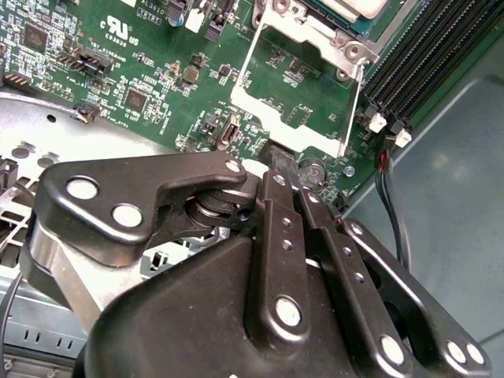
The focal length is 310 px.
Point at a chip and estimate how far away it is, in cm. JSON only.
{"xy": [35, 37], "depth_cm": 16.7}
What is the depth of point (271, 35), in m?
0.17
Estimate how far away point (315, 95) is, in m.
0.19
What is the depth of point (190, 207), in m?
0.11
